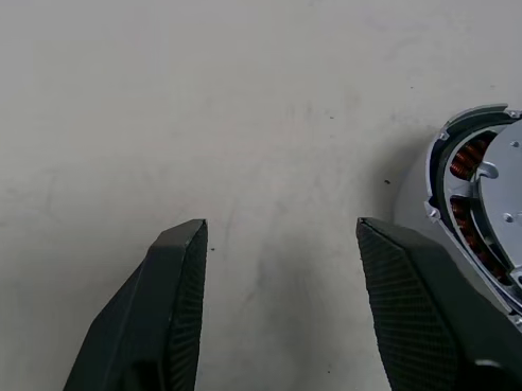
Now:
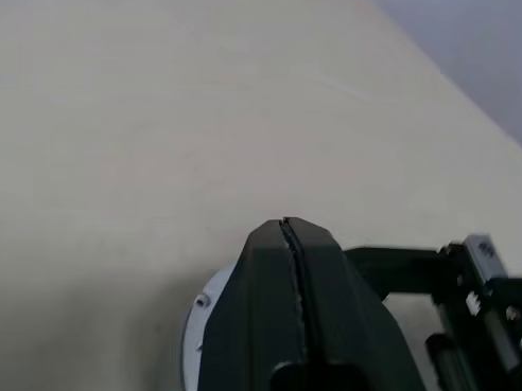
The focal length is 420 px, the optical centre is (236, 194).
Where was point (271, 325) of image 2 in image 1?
on the gripper
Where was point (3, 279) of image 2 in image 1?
[263, 141]
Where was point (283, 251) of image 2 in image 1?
on the gripper
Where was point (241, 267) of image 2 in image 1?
on the gripper
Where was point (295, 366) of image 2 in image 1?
on the gripper
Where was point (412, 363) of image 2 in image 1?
on the gripper
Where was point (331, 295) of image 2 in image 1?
on the gripper
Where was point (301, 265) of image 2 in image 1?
on the gripper
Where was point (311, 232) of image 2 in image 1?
on the gripper
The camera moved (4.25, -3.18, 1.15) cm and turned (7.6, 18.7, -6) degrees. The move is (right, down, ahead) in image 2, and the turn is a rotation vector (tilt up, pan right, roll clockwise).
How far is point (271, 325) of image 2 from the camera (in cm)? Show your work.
Match in image 1: it moves with the camera, so can't triangulate
Depth by eye ~ 6.1 cm
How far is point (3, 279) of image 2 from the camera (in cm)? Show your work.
Match in image 1: (263, 141)
Lens distortion: small
Without the rotation = (263, 141) rotated by (-7.6, -18.7, 6) degrees = (126, 192)
Shift in x = 126 - 3 = 123 px
Pixels from centre = 126 - 236 = -110 px
Depth = (focal length * move right - pixels from centre * move ahead) / shift = (420 * 4.25 - (-110) * 1.15) / 123 = (1785 - (-126.5)) / 123 = 1911.5 / 123 = 15.5 cm
